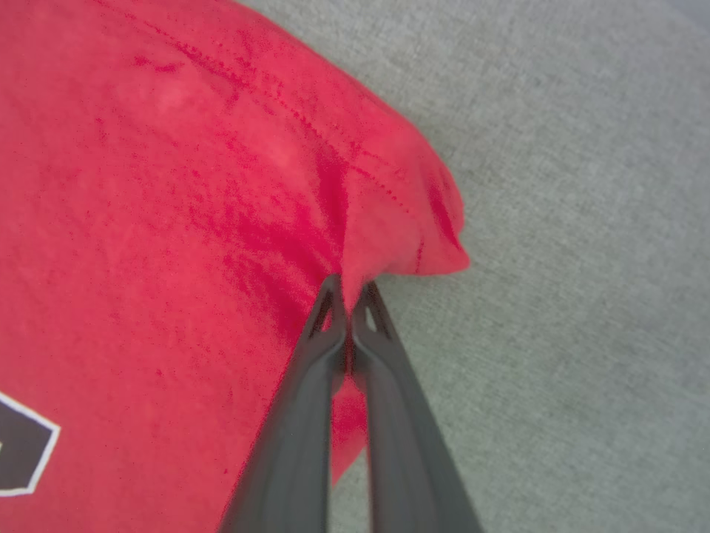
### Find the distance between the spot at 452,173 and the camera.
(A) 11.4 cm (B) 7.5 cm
A

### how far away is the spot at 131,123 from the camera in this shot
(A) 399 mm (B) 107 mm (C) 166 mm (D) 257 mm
B

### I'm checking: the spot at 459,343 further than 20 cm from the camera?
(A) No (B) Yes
A

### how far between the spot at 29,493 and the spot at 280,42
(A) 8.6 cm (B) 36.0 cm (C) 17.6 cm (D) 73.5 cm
C

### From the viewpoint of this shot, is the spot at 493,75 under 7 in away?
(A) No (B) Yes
B

